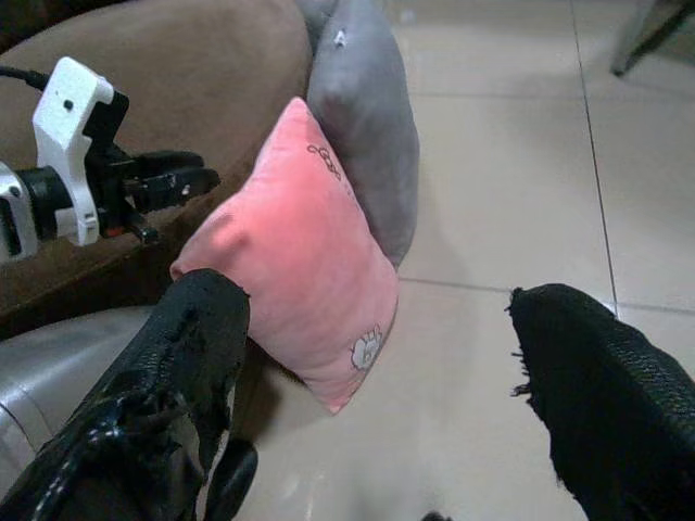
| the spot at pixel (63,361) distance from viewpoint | 32.7 centimeters |
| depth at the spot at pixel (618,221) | 81.8 centimeters |
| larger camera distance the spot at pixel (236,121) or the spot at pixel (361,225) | The spot at pixel (361,225) |
